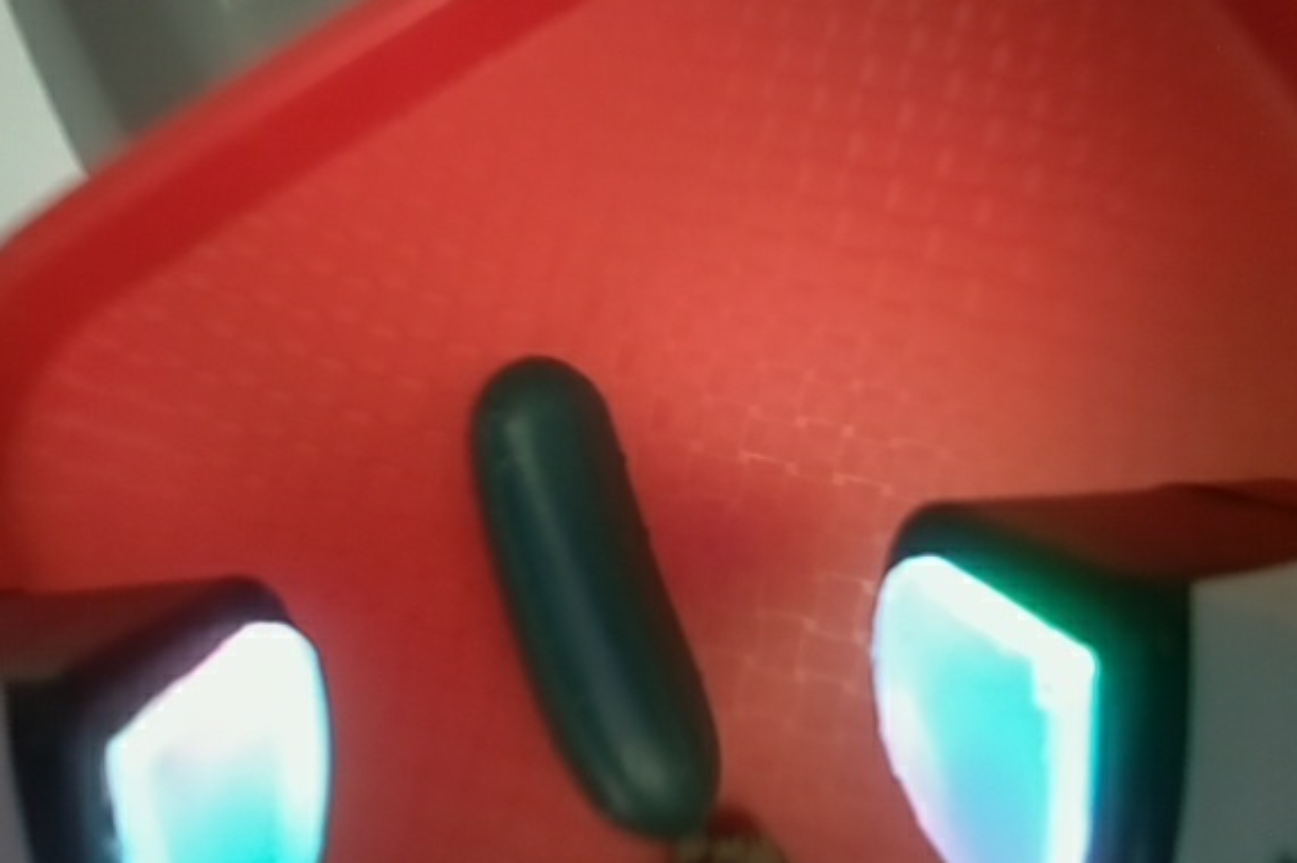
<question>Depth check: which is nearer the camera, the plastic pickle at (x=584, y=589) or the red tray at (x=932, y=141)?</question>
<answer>the plastic pickle</answer>
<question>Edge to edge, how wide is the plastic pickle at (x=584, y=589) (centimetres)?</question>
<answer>2.3 centimeters</answer>
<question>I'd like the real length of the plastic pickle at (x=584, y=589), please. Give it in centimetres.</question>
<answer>7.2 centimeters</answer>
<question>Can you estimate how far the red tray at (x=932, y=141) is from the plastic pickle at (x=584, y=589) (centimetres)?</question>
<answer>10.1 centimeters</answer>
